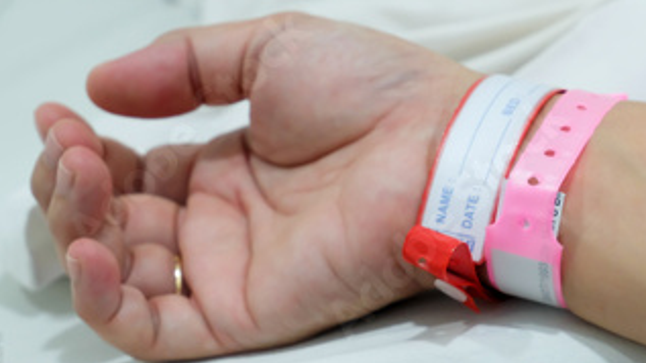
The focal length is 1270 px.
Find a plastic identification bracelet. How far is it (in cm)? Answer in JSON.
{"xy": [471, 182], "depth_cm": 34.1}
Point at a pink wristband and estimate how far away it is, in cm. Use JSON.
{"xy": [541, 200], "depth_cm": 33.2}
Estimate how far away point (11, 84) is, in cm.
47.6
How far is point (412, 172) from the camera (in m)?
0.36
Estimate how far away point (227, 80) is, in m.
0.38
